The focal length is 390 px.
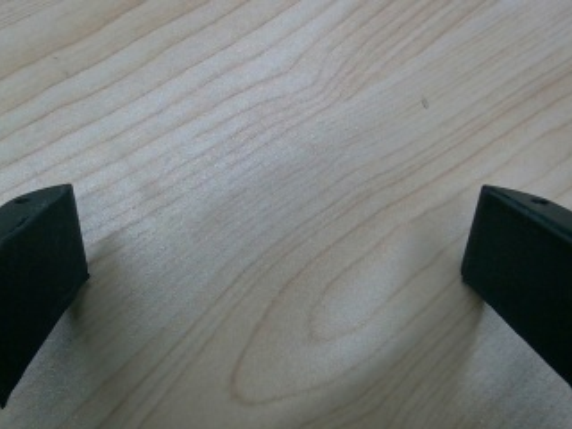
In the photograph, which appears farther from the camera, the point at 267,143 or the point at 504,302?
the point at 267,143

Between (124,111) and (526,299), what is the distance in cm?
10.7

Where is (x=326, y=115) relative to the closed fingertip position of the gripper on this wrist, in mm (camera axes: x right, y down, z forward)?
(17, -25, 8)

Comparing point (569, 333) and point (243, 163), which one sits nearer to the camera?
point (569, 333)

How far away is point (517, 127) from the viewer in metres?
0.121

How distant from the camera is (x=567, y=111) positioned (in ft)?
0.410

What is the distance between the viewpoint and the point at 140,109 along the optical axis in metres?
0.110

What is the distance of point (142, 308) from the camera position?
0.090 metres

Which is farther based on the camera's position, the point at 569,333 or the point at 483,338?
the point at 483,338

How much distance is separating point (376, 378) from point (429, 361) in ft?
0.044

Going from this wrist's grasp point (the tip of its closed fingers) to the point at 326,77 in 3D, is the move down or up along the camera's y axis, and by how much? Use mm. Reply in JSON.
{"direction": "up", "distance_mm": 37}

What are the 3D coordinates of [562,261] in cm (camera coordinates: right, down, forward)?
(4.4, 0.8, 6.6)

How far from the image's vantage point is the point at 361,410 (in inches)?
3.45

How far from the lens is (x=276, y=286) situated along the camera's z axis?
0.096m

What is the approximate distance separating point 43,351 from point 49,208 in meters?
0.038

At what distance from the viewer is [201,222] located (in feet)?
0.327

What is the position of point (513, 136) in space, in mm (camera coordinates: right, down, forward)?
(66, -23, 120)

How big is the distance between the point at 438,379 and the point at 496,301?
0.024 metres

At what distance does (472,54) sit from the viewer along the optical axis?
13.0 centimetres

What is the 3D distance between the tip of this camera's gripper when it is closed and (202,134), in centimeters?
2.6

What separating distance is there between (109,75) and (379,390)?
0.113m

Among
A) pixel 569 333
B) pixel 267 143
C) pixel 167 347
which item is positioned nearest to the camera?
pixel 569 333

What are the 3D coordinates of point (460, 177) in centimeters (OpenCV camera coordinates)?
(4.8, -1.0, 11.3)

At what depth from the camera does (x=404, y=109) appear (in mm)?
119

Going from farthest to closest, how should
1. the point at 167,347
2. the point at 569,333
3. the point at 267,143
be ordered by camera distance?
the point at 267,143, the point at 167,347, the point at 569,333

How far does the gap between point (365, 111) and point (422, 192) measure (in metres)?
0.029

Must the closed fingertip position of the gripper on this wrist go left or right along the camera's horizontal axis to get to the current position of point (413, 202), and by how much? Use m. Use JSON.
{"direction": "right", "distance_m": 0.039}
